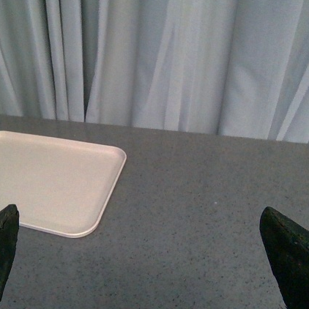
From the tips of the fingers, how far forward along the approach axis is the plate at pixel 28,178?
0.335 m
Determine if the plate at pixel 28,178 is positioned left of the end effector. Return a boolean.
True
